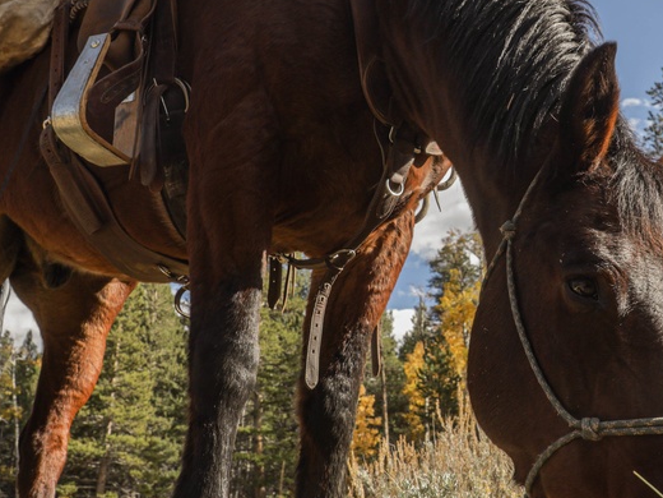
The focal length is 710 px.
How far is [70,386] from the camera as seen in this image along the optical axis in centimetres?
454

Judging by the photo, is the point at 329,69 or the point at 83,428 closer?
the point at 329,69

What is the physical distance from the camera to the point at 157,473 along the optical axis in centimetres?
2870

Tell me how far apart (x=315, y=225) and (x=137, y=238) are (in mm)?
860

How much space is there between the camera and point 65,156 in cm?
311

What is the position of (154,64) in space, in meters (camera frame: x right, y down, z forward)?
(-0.62, -0.67, 2.76)

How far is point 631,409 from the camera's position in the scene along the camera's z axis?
5.72ft

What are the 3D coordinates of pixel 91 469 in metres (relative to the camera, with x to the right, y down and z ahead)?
(-10.47, 9.81, 33.79)

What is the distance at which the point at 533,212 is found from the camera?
209cm

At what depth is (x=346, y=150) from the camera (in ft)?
8.38

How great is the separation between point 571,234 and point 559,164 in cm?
25

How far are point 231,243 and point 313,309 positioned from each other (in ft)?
2.65

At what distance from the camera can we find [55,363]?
458 cm

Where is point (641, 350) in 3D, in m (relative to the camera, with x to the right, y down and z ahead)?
(0.81, 0.27, 1.77)

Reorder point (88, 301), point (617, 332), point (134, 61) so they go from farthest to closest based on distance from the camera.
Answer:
point (88, 301) → point (134, 61) → point (617, 332)

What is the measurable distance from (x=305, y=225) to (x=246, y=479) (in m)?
31.5

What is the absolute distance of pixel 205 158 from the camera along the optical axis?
95.3 inches

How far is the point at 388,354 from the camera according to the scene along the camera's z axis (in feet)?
121

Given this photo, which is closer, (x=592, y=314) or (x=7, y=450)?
(x=592, y=314)

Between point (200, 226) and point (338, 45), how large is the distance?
31.1 inches

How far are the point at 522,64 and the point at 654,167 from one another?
541mm

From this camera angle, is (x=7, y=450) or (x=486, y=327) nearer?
(x=486, y=327)

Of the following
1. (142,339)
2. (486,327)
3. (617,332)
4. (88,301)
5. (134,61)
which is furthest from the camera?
(142,339)
